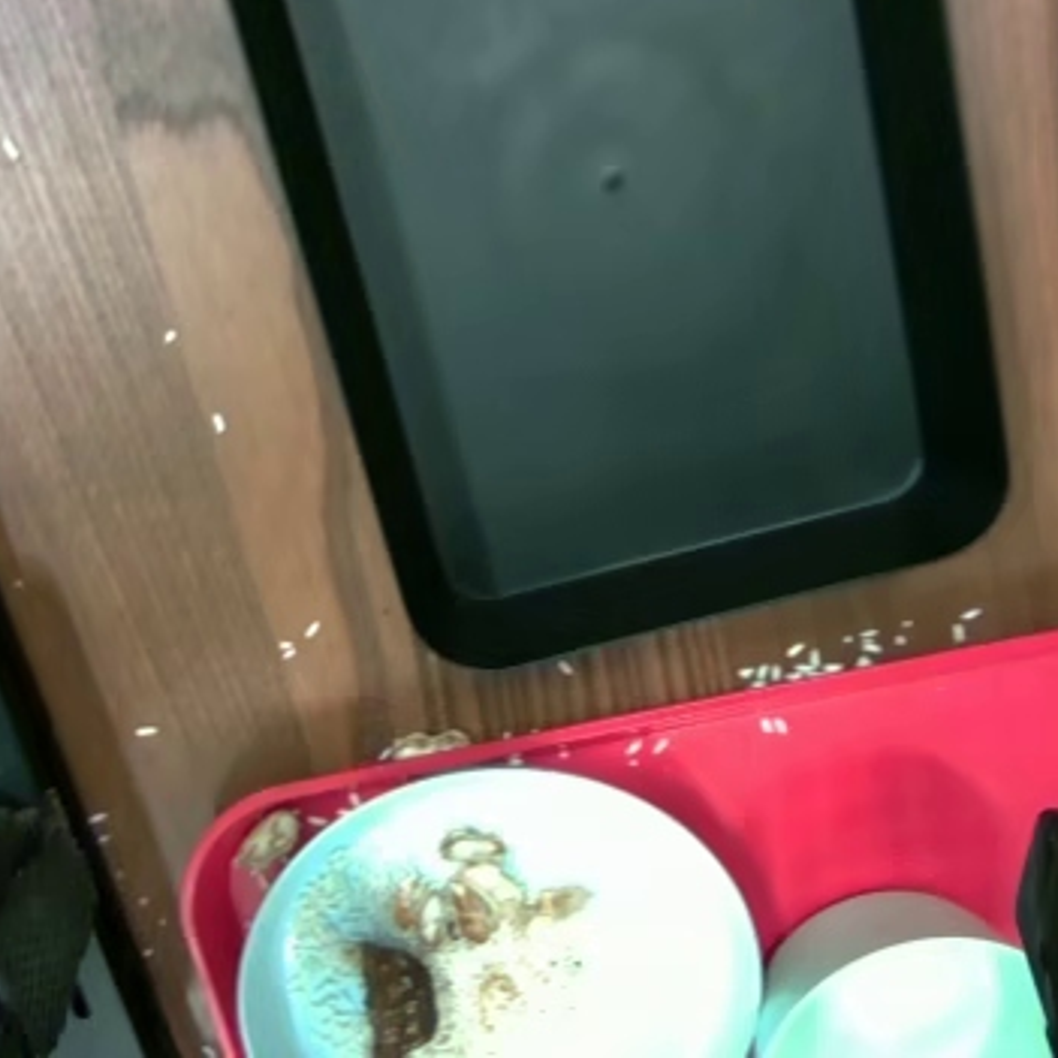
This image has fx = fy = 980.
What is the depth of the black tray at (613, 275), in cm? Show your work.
Physical span ≈ 20.7 cm
Opposite edges: (327, 331), (964, 170)
Span in pixels = √((964 - 327)² + (331 - 170)²) = 657 px
Depth = focal length · physical span / span in pixels = 980 · 20.7 / 657 = 30.9 cm
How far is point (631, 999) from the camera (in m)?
0.363
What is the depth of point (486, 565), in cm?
33.4
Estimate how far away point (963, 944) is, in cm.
33.3
